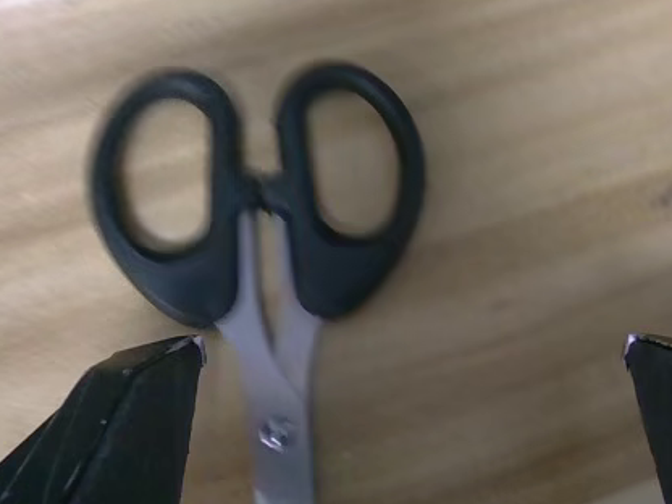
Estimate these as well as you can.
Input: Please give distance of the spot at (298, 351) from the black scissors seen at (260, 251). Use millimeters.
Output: about 20 millimeters
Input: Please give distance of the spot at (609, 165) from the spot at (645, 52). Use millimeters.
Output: about 28 millimeters
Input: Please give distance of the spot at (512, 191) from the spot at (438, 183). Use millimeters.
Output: about 15 millimeters
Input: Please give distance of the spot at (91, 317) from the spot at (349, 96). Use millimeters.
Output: about 65 millimeters
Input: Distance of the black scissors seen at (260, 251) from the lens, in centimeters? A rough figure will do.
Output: about 12 centimeters
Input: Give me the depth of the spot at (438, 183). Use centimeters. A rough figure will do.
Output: about 13 centimeters
